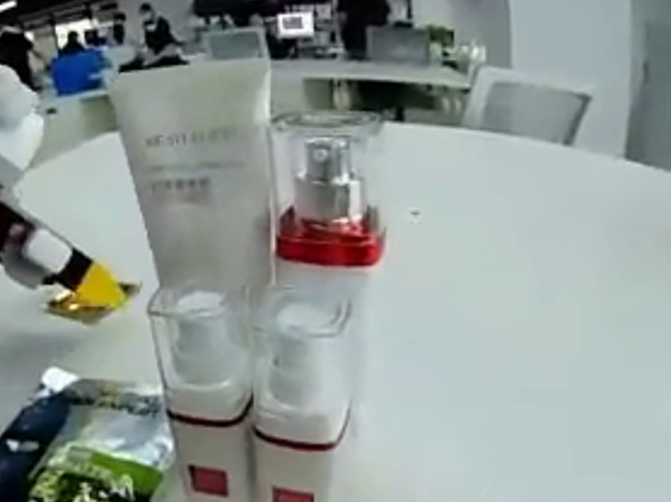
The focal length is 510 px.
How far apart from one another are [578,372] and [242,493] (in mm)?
259

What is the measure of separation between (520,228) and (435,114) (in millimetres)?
2784

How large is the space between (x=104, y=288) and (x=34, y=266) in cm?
5.6

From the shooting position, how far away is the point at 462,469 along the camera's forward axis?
243mm

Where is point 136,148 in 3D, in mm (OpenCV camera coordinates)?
(-71, -41, 180)

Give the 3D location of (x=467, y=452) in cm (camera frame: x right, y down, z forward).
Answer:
(7.5, 10.1, 25.4)

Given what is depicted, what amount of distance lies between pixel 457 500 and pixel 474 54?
506.9 centimetres

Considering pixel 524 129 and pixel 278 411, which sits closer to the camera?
pixel 278 411

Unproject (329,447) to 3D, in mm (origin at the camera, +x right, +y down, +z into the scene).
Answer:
(0, 59, 148)

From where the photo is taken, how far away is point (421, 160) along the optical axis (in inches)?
31.53

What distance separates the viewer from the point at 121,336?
34.3 cm

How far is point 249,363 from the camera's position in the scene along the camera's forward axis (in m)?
0.157

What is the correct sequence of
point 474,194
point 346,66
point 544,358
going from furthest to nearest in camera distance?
point 346,66 → point 474,194 → point 544,358

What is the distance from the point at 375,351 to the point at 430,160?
1.746 ft

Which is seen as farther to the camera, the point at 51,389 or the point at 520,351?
the point at 520,351

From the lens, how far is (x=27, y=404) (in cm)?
26.7

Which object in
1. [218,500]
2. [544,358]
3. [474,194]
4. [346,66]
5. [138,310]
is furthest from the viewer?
[346,66]

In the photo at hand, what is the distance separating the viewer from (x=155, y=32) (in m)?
4.698

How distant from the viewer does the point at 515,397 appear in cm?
29.7

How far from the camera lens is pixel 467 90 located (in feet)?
7.738

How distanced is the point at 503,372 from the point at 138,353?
24.6 cm

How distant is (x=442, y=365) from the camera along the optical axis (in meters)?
0.324

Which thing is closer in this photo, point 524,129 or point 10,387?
point 10,387
